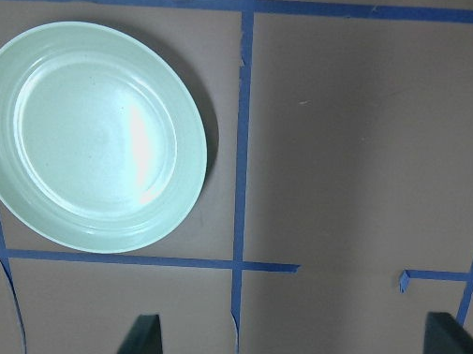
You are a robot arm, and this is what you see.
which direction should the robot hand go, and how much, to face the plate @ x=87, y=127 straight on
(Unit: mm) Left: 167 millimeters, up: 69 millimeters.
The plate @ x=87, y=127: still ahead of the fingertips after they advance 150 millimeters in the direction they face? True or false? True.
